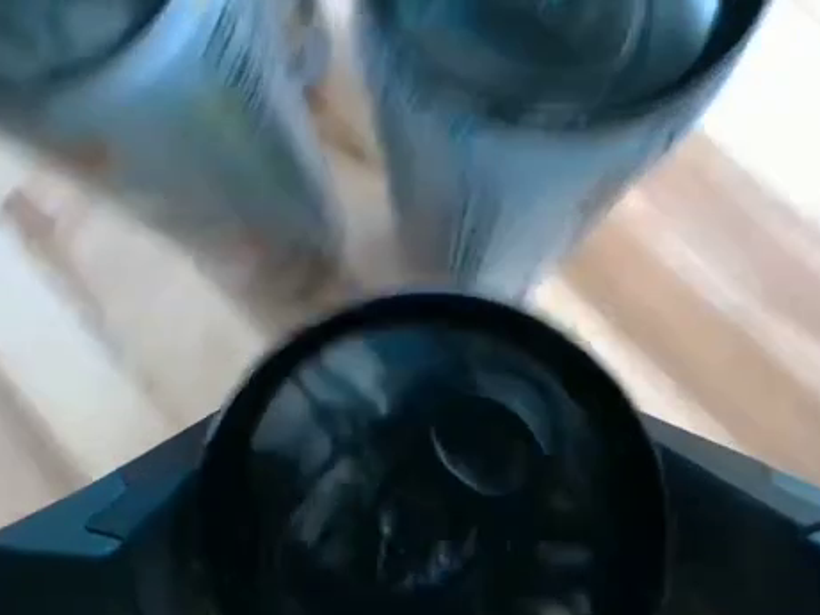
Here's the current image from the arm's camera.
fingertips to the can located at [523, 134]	5.5 cm
